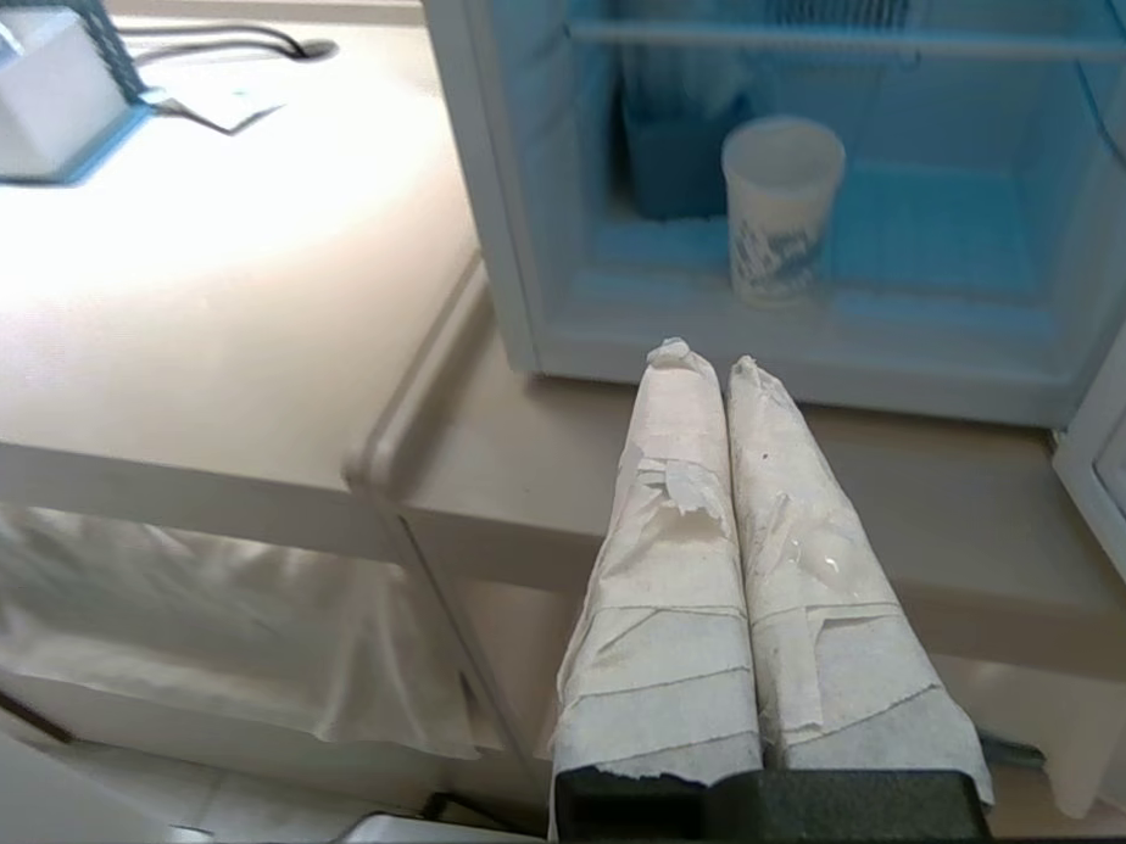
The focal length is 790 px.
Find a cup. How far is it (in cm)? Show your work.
Pixel: (782, 206)
Opposite edges: (780, 115), (794, 297)
Apparent size = √((794 - 780)² + (297 - 115)²) = 183 px
Real size ≈ 11.0 cm
Distance = focal length × real size / apparent size = 790 × 11.0 / 183 = 47.5 cm
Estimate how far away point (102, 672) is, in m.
0.968
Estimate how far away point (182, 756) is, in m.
1.258
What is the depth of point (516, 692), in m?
0.793
